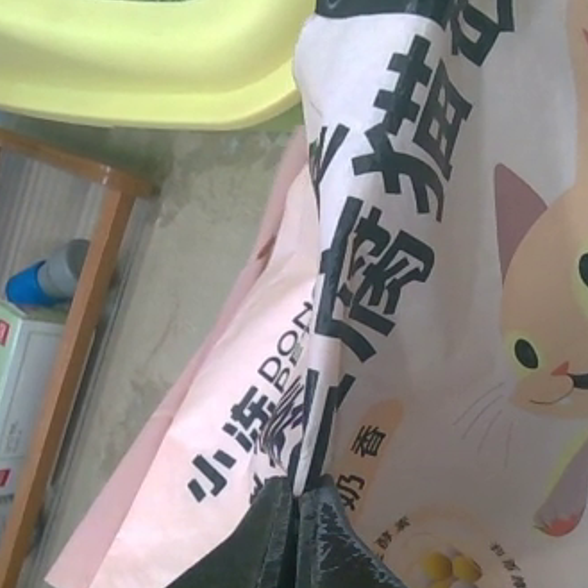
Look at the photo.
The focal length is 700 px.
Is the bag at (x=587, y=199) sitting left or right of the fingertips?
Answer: right
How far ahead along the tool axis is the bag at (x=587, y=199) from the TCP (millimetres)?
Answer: 47
